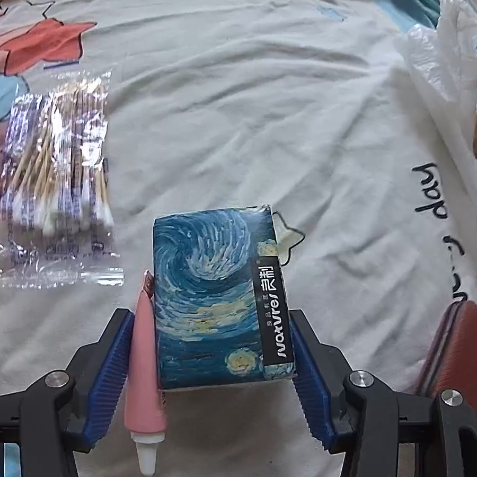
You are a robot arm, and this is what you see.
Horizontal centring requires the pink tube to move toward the right.
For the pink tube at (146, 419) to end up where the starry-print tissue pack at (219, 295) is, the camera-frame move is 0.024 m to the right, 0.041 m up and 0.011 m forward.
